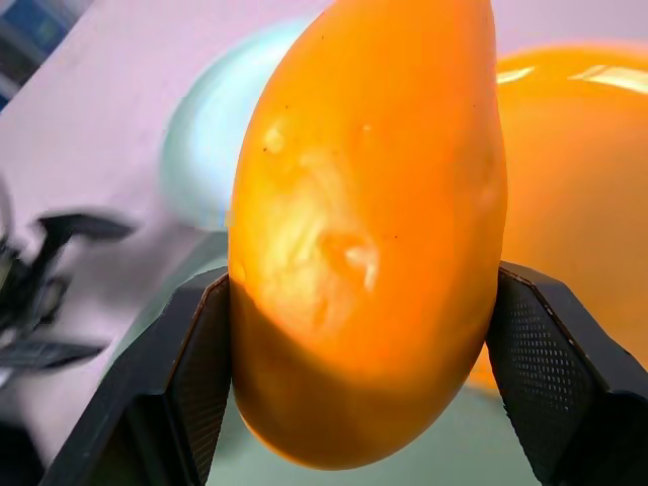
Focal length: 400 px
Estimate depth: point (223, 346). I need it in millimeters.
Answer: approx. 79 millimeters
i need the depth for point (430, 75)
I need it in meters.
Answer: approx. 0.070 meters
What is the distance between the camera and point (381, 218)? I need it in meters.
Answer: approx. 0.067 meters
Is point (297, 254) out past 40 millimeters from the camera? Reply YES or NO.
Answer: YES
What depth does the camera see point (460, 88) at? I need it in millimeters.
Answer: approx. 70 millimeters
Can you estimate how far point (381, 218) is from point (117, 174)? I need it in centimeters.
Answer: approx. 36.5 centimeters
